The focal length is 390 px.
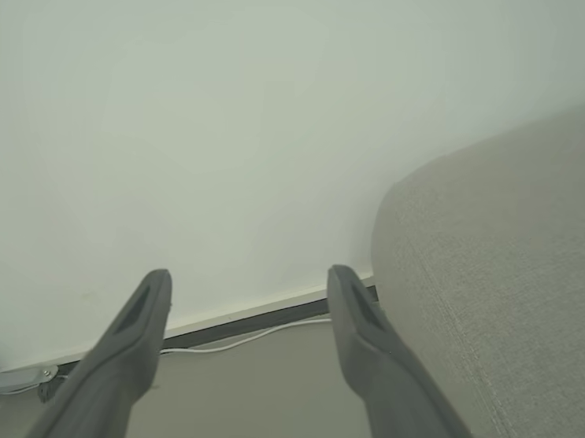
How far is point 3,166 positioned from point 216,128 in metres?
0.368

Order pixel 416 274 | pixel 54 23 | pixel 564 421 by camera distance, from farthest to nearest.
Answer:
pixel 54 23 → pixel 416 274 → pixel 564 421

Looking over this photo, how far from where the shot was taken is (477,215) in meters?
0.368

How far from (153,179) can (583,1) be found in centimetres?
64.7

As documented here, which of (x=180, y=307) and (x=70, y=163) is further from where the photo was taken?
(x=180, y=307)

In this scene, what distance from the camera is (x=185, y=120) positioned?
583mm

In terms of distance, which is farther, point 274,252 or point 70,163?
point 274,252

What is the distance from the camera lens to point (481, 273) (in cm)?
31.7

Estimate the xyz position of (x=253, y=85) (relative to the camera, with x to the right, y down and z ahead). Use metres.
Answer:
(-0.059, -0.193, 0.565)

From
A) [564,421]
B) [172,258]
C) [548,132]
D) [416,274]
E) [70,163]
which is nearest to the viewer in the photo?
[564,421]

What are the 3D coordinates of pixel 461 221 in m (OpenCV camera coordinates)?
(0.151, 0.003, 0.373)

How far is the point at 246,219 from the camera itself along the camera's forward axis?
691mm

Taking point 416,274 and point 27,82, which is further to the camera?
point 27,82

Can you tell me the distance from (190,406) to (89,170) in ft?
1.588

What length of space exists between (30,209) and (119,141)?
0.753 ft

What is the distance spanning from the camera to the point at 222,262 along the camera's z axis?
741mm

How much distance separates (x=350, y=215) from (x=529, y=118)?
30.0 centimetres

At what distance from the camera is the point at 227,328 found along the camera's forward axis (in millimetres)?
830

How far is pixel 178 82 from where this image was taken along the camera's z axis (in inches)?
21.75

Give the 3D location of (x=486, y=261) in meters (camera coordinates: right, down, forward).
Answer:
(0.151, 0.034, 0.322)

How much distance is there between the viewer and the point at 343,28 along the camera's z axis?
1.758 feet

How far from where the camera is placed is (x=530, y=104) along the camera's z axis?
24.29 inches

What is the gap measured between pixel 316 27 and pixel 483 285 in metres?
0.395
